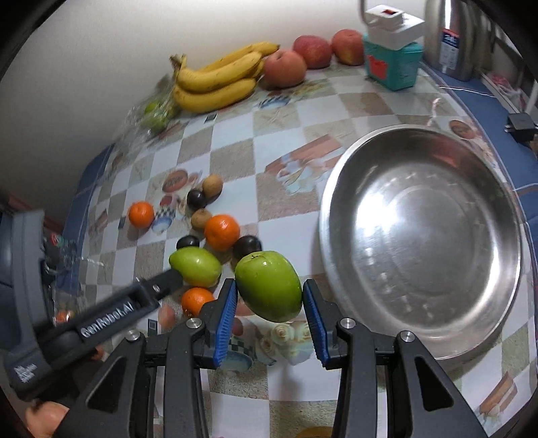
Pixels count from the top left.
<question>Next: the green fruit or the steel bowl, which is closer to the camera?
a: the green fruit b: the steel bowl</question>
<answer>a: the green fruit</answer>
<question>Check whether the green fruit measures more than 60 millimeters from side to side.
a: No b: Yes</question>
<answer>a: No</answer>
